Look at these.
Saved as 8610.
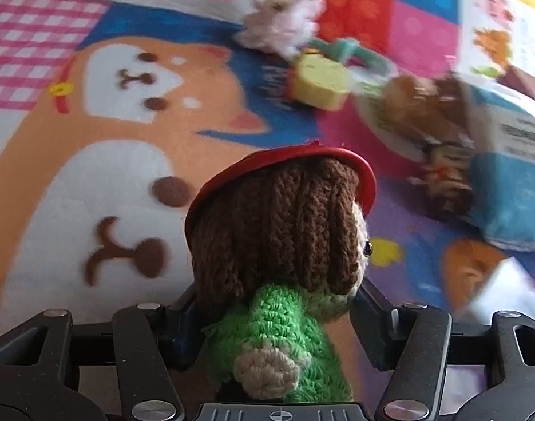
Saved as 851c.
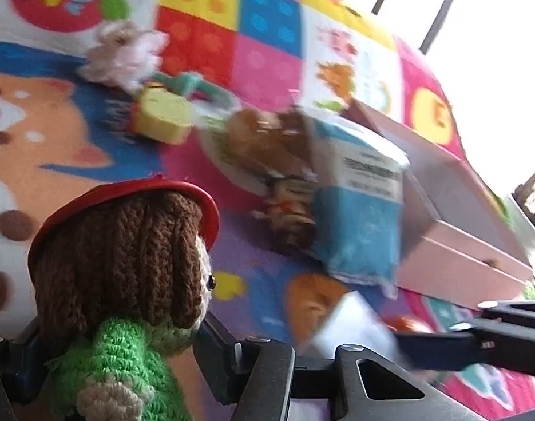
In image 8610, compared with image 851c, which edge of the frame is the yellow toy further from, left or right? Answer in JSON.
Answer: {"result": "left"}
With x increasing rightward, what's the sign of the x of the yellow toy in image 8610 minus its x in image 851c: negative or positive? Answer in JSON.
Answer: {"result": "positive"}
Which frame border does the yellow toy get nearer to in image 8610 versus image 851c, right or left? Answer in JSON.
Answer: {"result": "right"}
